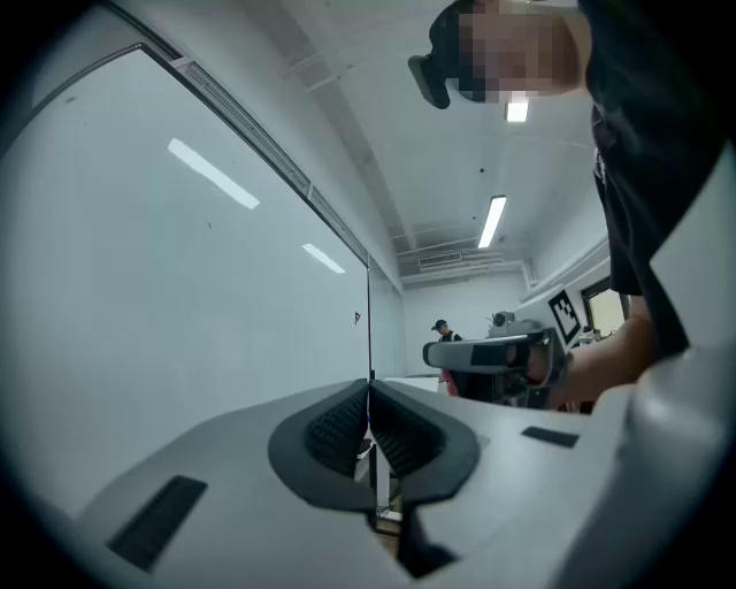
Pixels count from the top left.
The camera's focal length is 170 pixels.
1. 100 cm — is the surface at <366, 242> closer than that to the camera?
no
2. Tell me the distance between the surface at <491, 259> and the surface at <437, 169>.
Approximately 2505 mm.
